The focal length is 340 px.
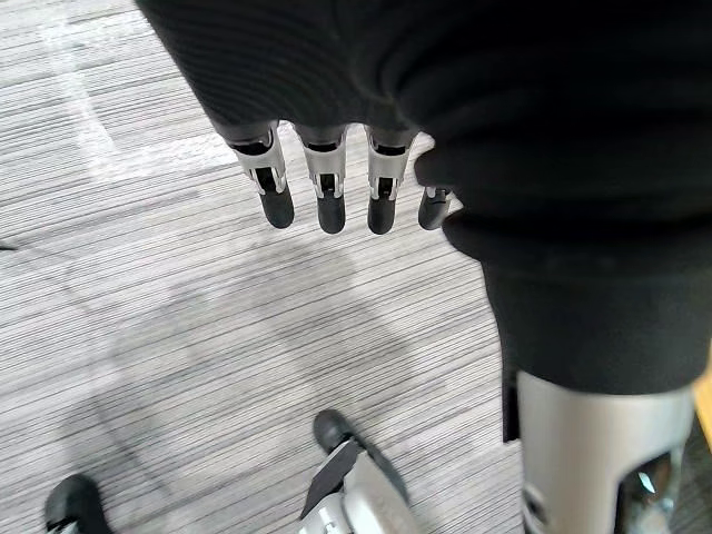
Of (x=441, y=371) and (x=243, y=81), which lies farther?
(x=441, y=371)

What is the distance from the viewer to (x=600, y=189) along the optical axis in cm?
4.8

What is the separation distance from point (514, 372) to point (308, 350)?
0.49 meters

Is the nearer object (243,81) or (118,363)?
(243,81)

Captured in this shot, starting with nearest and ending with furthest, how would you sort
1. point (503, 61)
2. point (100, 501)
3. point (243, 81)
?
point (503, 61) < point (243, 81) < point (100, 501)

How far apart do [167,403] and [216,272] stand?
208 millimetres

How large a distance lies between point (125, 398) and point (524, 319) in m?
0.60

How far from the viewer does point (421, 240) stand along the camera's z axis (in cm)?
60.5

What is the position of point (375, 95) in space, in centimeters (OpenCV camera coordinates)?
(0.1, -4.1, 7.3)

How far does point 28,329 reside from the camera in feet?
1.57

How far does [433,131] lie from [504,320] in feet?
0.13

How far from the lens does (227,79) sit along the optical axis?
0.08 metres

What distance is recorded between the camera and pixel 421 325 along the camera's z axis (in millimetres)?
581

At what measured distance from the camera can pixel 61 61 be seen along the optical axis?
53.3cm

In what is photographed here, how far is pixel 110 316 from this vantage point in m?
0.50

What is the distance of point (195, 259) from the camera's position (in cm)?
52.9

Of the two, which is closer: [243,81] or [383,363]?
[243,81]

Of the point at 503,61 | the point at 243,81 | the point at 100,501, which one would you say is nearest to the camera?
the point at 503,61

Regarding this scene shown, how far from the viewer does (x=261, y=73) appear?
2.95 inches

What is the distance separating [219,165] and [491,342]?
0.56m

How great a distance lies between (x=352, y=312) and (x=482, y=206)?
0.50m

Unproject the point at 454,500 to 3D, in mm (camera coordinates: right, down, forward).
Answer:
(140, 359, 552)

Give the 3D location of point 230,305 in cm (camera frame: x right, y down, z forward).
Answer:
(-21.9, 3.8, 52.8)
